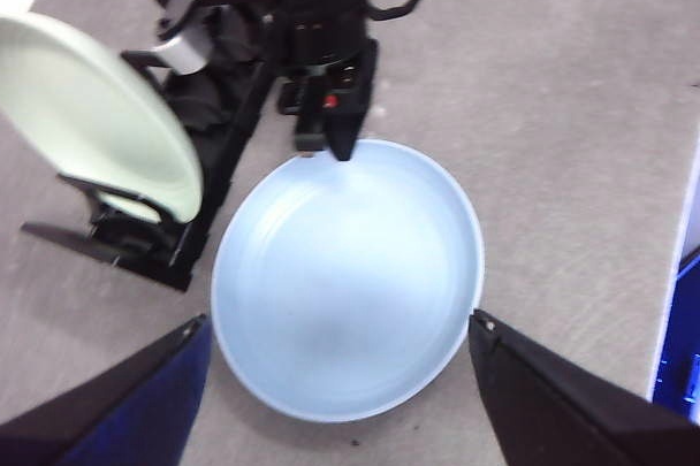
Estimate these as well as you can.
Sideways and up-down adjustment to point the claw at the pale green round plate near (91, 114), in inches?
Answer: Left 7.8 inches / up 0.3 inches.
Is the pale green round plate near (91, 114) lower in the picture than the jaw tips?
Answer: No.
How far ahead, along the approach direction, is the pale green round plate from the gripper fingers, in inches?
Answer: ~12.2 inches.
